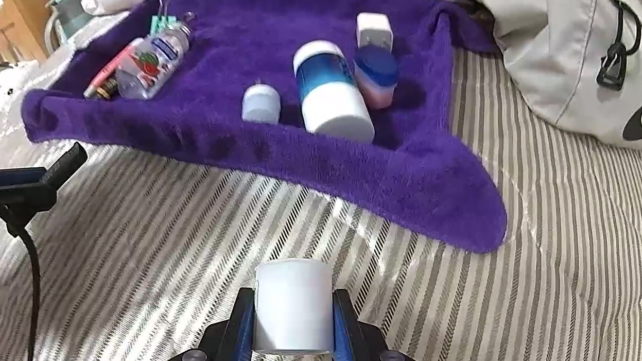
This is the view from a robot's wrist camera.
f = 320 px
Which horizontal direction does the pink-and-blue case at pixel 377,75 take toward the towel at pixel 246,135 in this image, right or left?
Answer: left
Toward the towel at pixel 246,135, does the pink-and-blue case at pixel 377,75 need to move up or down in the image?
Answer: down
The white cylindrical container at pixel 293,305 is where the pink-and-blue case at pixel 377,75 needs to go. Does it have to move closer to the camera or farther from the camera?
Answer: closer
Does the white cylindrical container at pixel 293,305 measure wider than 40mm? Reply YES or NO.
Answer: NO
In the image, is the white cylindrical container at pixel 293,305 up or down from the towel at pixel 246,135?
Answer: down
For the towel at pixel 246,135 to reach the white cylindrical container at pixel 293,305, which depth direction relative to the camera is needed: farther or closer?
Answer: closer
